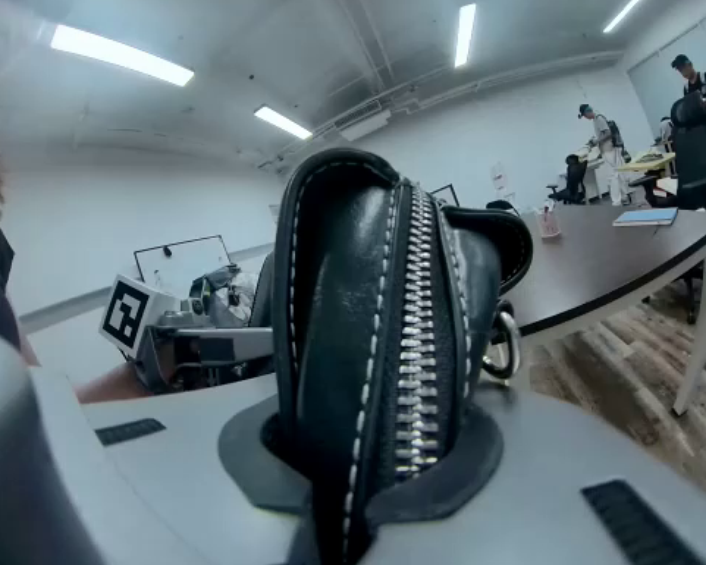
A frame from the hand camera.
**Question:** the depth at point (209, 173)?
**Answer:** 2.89 metres.

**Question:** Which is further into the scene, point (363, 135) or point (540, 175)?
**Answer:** Point (363, 135).

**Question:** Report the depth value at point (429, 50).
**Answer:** 2.40 metres.

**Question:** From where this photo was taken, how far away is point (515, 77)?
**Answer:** 2.36 metres.

